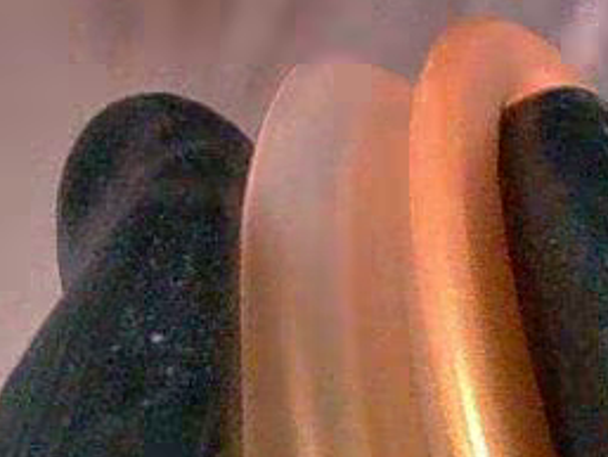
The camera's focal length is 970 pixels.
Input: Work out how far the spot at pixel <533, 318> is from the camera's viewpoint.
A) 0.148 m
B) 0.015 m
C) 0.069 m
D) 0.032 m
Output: C) 0.069 m
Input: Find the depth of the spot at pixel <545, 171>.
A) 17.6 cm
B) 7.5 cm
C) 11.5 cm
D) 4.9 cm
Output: B) 7.5 cm
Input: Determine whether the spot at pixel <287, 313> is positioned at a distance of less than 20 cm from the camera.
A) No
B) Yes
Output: B) Yes
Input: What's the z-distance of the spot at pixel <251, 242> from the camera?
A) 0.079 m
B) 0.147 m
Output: A) 0.079 m
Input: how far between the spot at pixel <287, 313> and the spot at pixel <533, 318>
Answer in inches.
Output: 0.7 in
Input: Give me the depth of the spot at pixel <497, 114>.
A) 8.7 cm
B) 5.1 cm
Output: A) 8.7 cm
